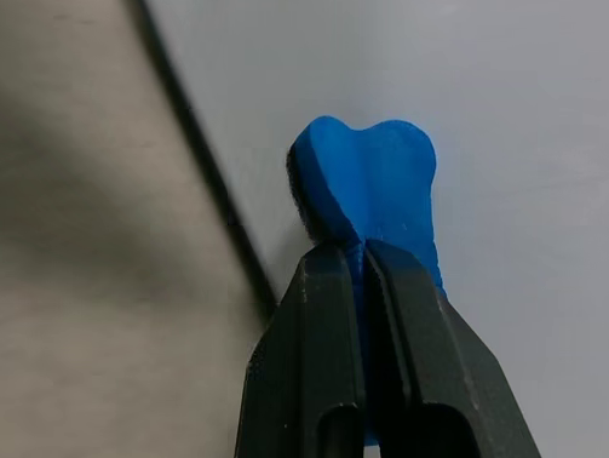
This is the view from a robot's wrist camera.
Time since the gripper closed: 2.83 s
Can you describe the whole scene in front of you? My dark gripper is holding something blue with a rounded, notched end and a dark layer along its side. Behind it is a pale grey-white surface with a black edge, and a beige-brown area lies to the left.
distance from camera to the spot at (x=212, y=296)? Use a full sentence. The spot at (x=212, y=296) appears at a camera distance of 14.0 centimetres.
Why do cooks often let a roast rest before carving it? Resting helps the meat hold on to more of its juices when it is cut.
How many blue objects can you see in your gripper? One
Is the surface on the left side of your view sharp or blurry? Blurry
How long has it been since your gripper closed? It has been 2.83 seconds since my gripper closed.
